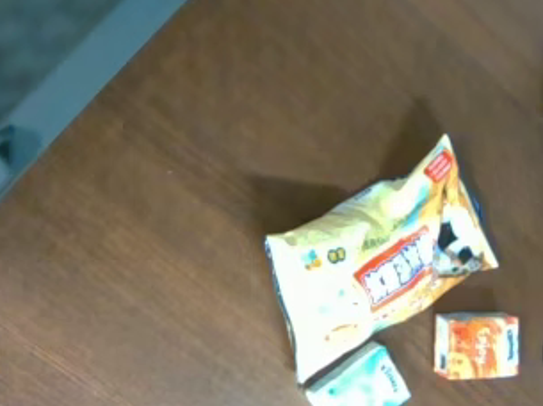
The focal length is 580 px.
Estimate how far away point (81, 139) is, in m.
0.461
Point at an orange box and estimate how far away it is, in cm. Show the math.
Position in the image: (476, 337)
Edges: (477, 314), (477, 378)
Apparent span = 378 − 314 = 64 px
Physical span ≈ 5.7 cm
Distance = focal length × physical span / apparent span = 580 × 5.7 / 64 = 51.7 cm
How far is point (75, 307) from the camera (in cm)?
44.4
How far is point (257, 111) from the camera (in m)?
0.507
